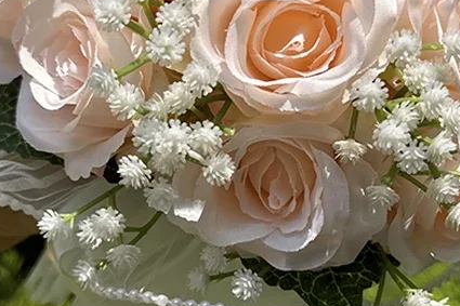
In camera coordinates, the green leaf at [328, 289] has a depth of 0.450 m.
